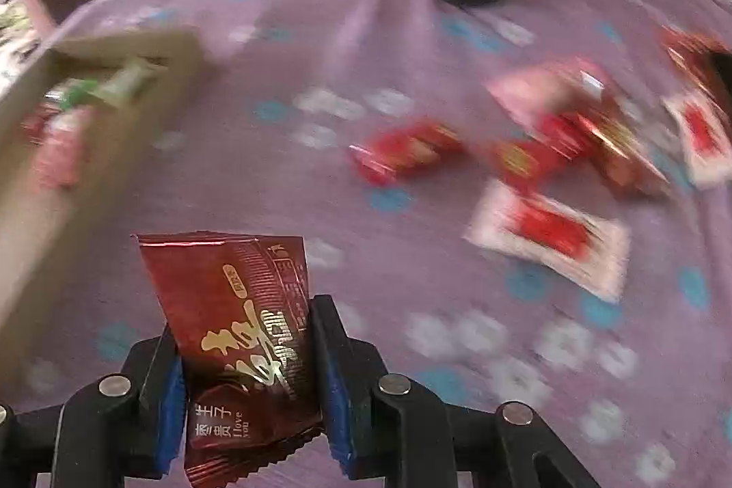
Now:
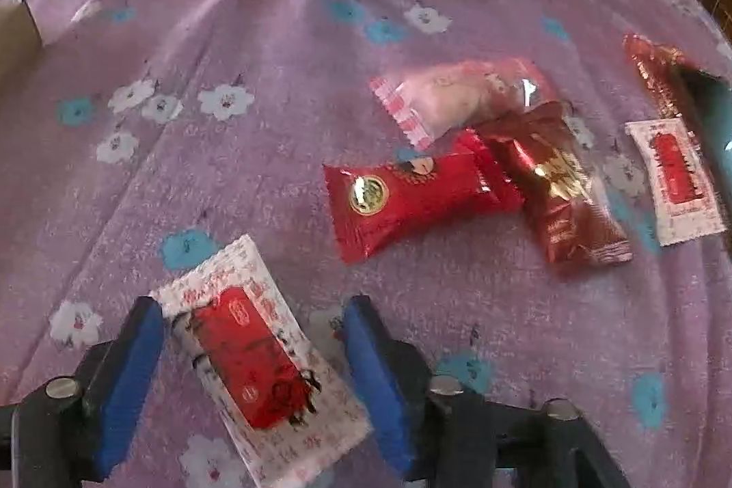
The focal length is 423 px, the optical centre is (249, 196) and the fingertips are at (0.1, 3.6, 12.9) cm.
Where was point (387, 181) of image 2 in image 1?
[522, 149]
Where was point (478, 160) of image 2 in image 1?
[563, 131]
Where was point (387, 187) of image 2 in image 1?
[524, 153]
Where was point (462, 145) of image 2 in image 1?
[552, 123]
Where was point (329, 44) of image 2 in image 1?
[450, 55]
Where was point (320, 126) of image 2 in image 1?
[459, 115]
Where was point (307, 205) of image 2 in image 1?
[465, 166]
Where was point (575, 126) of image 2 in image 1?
[627, 107]
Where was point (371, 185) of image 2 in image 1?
[514, 152]
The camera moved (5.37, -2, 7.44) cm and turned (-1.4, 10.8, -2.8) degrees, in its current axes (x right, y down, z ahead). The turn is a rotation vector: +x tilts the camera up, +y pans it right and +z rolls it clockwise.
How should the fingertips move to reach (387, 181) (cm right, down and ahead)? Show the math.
In image 1: (522, 149)
Lens distortion: too large to triangulate
Depth ≈ 13.5 cm
Right of the camera ≈ 4.6 cm
Down from the camera ≈ -0.5 cm
From the fingertips = (right, down, depth) - fingertips = (4.6, -0.5, 13.5) - (0.1, 3.6, 12.9) = (4.5, -4.1, 0.6) cm
Between the fingers? no
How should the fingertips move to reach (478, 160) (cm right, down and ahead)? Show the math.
In image 1: (563, 131)
Lens distortion: too large to triangulate
Depth ≈ 13.6 cm
Right of the camera ≈ 8.3 cm
Down from the camera ≈ -1.3 cm
From the fingertips = (right, down, depth) - fingertips = (8.3, -1.3, 13.6) - (0.1, 3.6, 12.9) = (8.2, -4.9, 0.7) cm
Between the fingers? no
